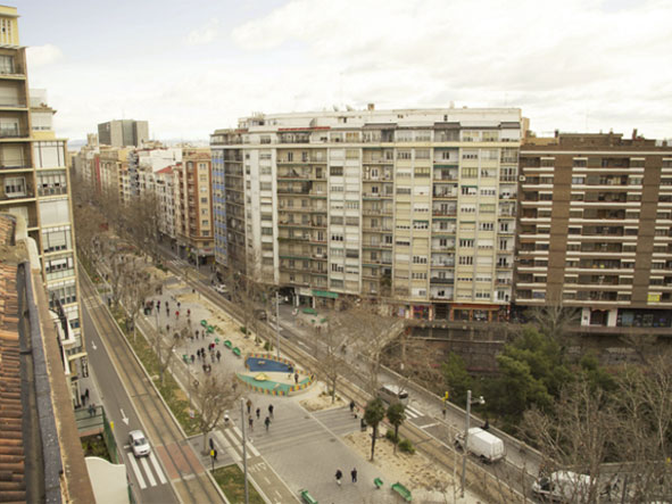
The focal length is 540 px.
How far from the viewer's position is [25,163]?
34.8 m

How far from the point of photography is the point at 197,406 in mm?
40328

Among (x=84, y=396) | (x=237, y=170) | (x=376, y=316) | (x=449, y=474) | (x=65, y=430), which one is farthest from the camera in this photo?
(x=237, y=170)

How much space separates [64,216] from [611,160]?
54249mm

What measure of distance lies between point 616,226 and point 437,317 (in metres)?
22.2

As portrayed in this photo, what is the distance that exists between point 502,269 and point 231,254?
38347 millimetres

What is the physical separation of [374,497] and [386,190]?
1489 inches

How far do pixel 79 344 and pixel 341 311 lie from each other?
31.6m

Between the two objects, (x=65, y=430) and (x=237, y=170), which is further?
(x=237, y=170)

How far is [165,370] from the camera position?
4628 cm

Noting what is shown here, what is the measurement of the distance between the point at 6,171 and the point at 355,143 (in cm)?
3713

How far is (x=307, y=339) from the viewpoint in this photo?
2253 inches

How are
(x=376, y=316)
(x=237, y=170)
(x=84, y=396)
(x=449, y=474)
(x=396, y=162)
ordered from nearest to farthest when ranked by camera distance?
(x=449, y=474) → (x=84, y=396) → (x=376, y=316) → (x=396, y=162) → (x=237, y=170)

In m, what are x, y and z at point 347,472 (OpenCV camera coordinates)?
(0.68, 13.37, 32.59)

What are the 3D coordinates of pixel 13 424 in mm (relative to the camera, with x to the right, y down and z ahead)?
(-3797, 2031, 6217)

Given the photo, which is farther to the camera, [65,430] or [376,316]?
[376,316]

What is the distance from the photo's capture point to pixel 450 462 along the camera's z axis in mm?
34397

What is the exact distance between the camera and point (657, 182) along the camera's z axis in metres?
59.4

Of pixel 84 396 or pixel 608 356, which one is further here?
pixel 608 356

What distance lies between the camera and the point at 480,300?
60.5 m

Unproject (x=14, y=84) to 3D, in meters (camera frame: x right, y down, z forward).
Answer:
(-20.82, -10.81, 34.20)

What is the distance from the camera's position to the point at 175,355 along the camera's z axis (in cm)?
5083

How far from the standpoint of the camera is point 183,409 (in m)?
40.0
